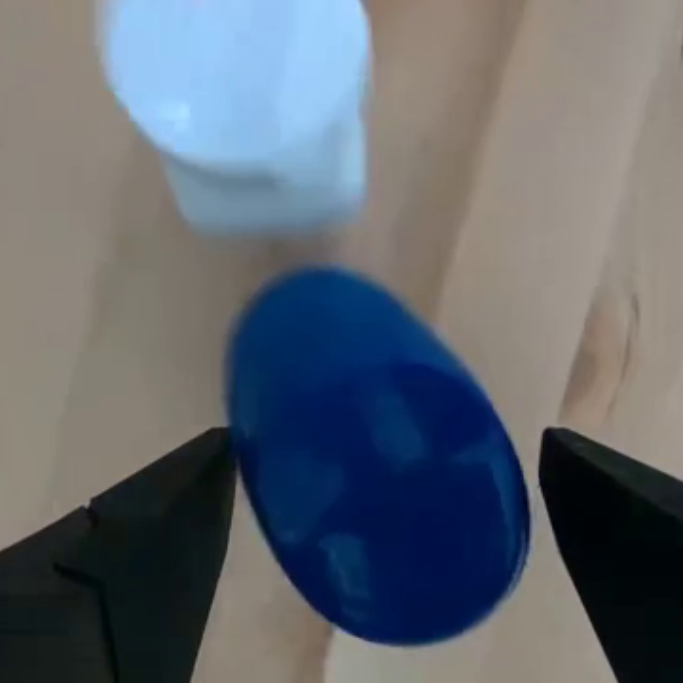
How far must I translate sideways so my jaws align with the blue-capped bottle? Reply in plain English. For the blue-capped bottle: 0.2 inches left.
